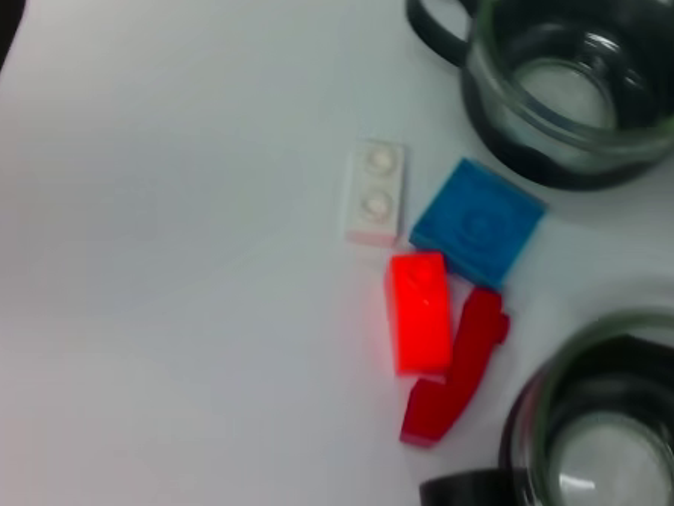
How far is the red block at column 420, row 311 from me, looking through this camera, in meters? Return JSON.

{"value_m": 0.264}

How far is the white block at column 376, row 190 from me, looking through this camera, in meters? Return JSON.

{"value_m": 0.289}

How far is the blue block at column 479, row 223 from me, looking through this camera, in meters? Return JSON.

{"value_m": 0.282}

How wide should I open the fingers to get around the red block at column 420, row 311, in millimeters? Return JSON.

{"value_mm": 17}

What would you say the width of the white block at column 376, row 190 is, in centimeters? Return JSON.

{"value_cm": 1.6}

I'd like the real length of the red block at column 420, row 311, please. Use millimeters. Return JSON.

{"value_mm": 36}

